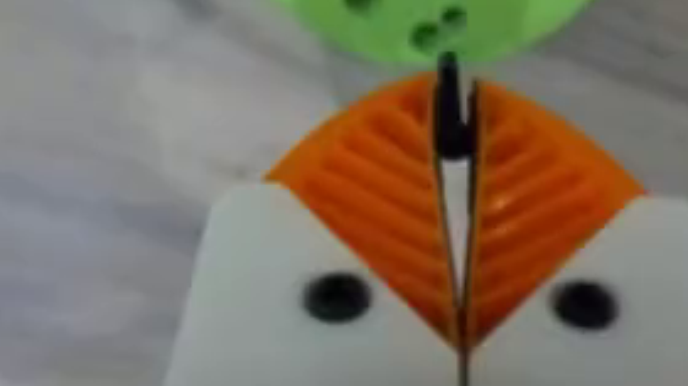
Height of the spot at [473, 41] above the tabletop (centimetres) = 2.1
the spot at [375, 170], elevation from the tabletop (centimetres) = 9.3
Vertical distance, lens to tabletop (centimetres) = 20.3
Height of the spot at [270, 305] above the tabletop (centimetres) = 12.7
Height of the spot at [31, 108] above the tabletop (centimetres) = 0.0
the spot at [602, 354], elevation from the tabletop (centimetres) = 13.5
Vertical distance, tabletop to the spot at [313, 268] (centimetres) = 12.0
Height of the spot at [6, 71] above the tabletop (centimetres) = 0.0
